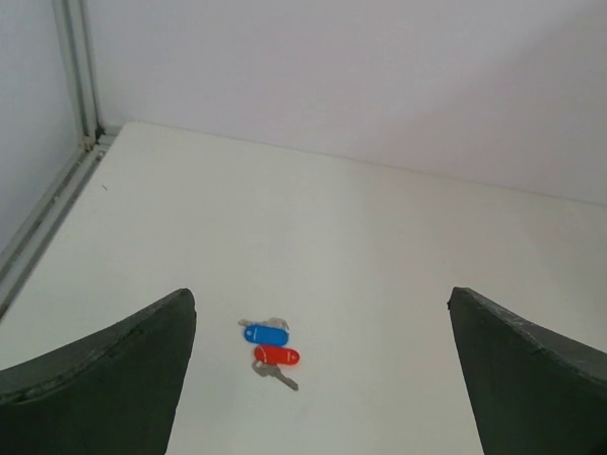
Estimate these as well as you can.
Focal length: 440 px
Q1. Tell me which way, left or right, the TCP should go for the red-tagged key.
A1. Left.

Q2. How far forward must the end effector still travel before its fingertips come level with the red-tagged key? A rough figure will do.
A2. 12 cm.

